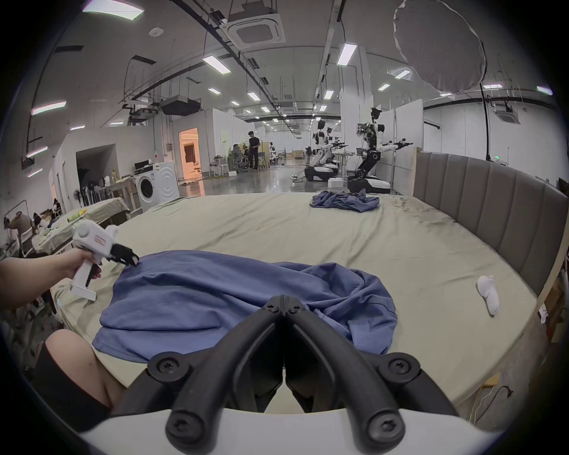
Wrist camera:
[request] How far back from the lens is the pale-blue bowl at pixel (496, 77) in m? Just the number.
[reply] No pale-blue bowl visible
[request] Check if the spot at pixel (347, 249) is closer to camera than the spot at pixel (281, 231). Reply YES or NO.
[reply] YES
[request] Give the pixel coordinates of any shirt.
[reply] (215, 292)
